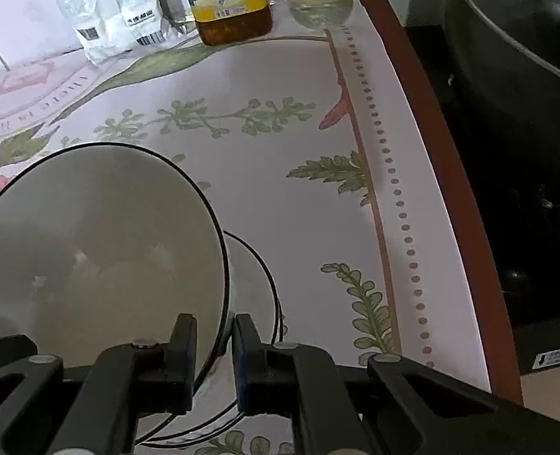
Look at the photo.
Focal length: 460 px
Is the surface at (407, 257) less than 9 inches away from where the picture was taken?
No
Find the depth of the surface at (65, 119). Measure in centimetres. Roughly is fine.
41 centimetres
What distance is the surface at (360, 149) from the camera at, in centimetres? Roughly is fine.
35 centimetres
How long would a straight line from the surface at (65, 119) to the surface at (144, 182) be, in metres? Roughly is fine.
0.31 metres
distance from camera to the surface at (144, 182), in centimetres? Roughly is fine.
16 centimetres
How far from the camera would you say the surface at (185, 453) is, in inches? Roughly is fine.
10 inches
